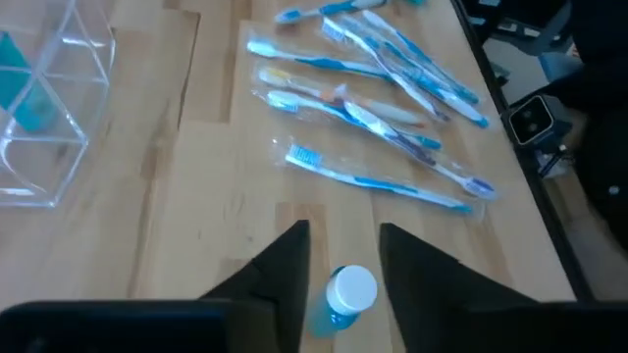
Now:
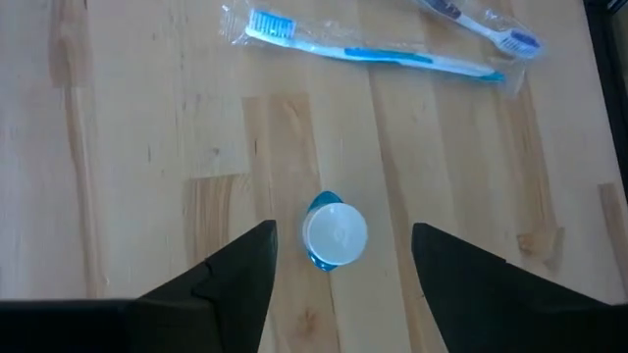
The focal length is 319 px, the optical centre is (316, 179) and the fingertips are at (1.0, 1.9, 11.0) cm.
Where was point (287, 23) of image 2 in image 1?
[316, 155]
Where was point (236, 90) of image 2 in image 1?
[273, 196]
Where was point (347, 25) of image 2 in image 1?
[357, 161]
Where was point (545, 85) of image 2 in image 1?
[502, 219]
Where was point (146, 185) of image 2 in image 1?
[191, 258]
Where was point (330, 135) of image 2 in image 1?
[339, 237]
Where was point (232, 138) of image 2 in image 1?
[264, 230]
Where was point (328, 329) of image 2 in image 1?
out of view
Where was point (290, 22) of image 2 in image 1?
[318, 155]
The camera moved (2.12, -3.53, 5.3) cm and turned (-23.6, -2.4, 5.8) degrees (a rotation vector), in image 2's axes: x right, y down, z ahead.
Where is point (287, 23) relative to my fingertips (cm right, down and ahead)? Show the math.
Same point in image 1: (316, 155)
Lens distortion: small
Corrected for the turn = (316, 155) rotated by (23.6, 2.4, -5.8) degrees = (320, 10)
Parallax in x = 320 - 287 = 33 px
Pixels from centre = 320 - 316 = 4 px
Depth = (focal length * move right - pixels from centre * move ahead) / parallax = (319 * 2.12 - 4 * 5.3) / 33 = (676.28 - 21.2) / 33 = 655.08 / 33 = 19.9 cm
Right of the camera ≈ -1.9 cm
Down from the camera ≈ -9.8 cm
From the fingertips = (right, down, depth) - fingertips = (-1.9, -9.8, 19.9) - (1.0, 1.9, 11.0) = (-2.9, -11.7, 8.9) cm
If I closed now, would that point be between the fingertips? no
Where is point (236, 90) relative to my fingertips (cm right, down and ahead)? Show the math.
Same point in image 1: (273, 196)
Lens distortion: small
Corrected for the turn = (273, 196) rotated by (23.6, 2.4, -5.8) degrees = (279, 64)
Parallax in x = 279 - 236 = 43 px
Pixels from centre = 279 - 316 = -37 px
Depth = (focal length * move right - pixels from centre * move ahead) / parallax = (319 * 2.12 - (-37) * 5.3) / 43 = (676.28 - (-196.1)) / 43 = 872.38 / 43 = 20.3 cm
Right of the camera = (x - centre x) * depth / focal length = (236 - 316) * 20.3 / 319 = -5.1 cm
Down from the camera = (y - centre y) * depth / focal length = (90 - 179) * 20.3 / 319 = -5.7 cm
From the fingertips = (right, down, depth) - fingertips = (-5.1, -5.7, 20.3) - (1.0, 1.9, 11.0) = (-6.1, -7.6, 9.3) cm
If I closed now, would that point be between the fingertips? no
